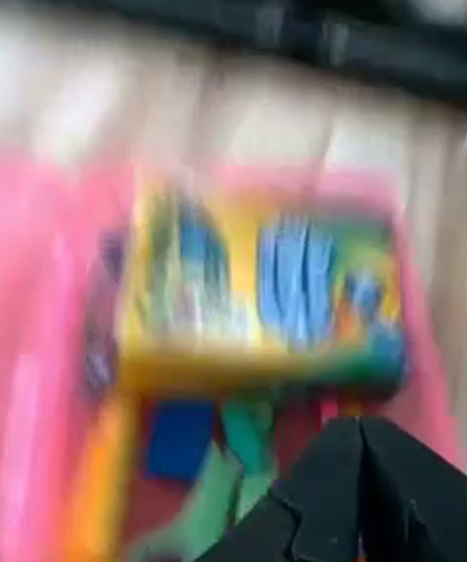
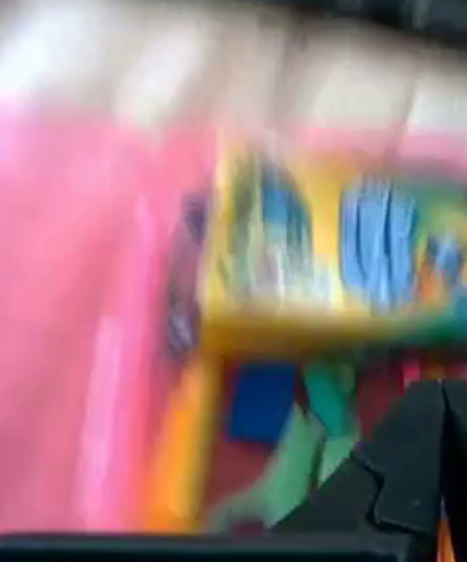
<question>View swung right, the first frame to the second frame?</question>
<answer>no</answer>
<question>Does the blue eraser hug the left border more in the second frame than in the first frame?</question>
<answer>no</answer>
